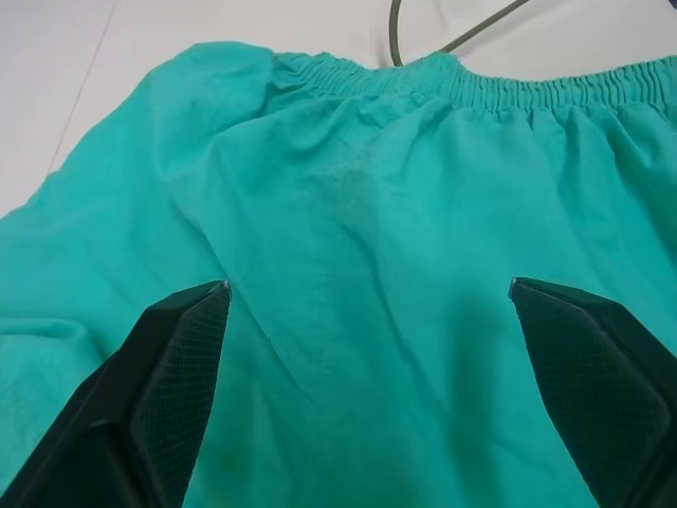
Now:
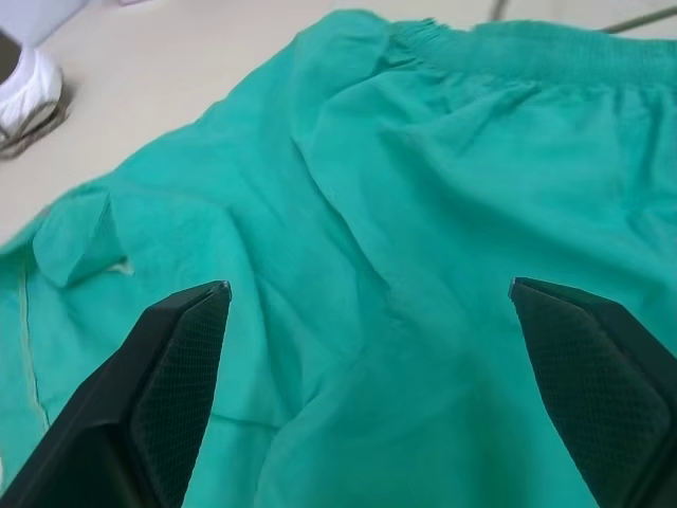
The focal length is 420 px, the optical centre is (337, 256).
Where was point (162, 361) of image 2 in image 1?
on the gripper
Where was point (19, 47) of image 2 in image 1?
out of view
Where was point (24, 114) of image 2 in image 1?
out of view
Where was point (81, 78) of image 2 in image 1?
out of view
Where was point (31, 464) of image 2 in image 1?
on the gripper
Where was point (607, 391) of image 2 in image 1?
on the gripper
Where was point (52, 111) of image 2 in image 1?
out of view
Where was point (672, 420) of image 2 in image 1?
on the gripper
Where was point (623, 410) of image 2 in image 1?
on the gripper
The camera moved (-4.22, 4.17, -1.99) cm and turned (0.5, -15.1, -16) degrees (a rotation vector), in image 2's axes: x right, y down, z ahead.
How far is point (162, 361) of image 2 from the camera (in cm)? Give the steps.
Same point in image 1: it moves with the camera, so can't triangulate
Estimated depth: about 6.7 cm
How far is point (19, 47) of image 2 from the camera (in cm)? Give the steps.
Same point in image 1: out of view, so can't triangulate
Estimated depth: about 35.8 cm
